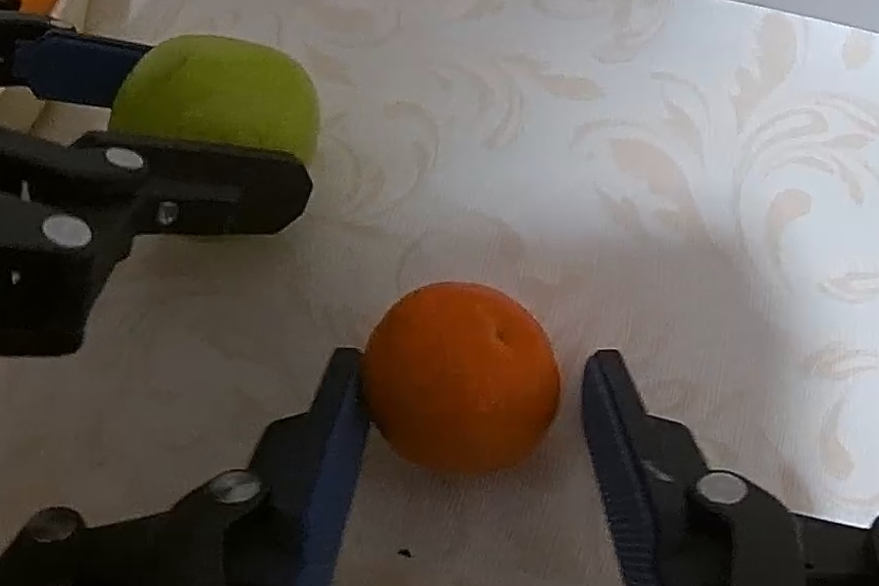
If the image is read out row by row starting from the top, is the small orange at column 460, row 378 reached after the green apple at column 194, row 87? yes
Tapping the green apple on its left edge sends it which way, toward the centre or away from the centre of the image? toward the centre
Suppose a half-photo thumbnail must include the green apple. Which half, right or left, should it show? left
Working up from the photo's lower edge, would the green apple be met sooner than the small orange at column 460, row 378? no
